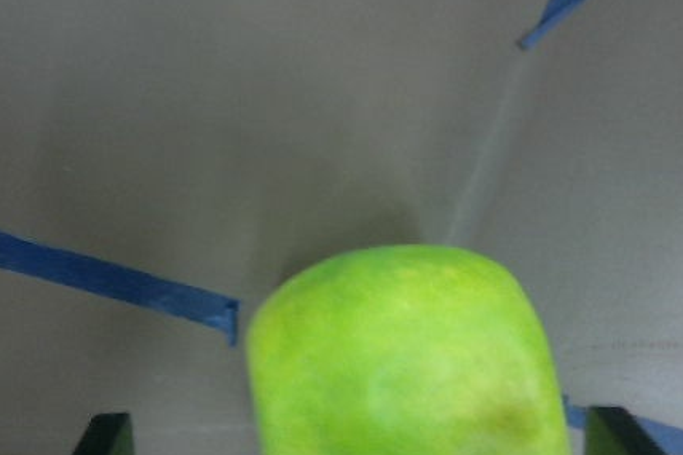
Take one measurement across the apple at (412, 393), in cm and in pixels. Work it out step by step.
True size ≈ 7.7 cm
Edge pixels: (252, 393), (559, 393)
Size in the image = 559 - 252 = 307 px
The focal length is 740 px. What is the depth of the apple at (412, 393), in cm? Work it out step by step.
Distance from the camera = focal length × true size / size in the image = 740 × 7.7 / 307 = 18.6 cm
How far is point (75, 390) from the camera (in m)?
0.211
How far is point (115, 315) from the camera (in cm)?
20.7
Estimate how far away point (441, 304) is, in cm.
17.6
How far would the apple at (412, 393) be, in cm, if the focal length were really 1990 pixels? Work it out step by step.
Distance from the camera = focal length × true size / size in the image = 1990 × 7.7 / 307 = 49.9 cm
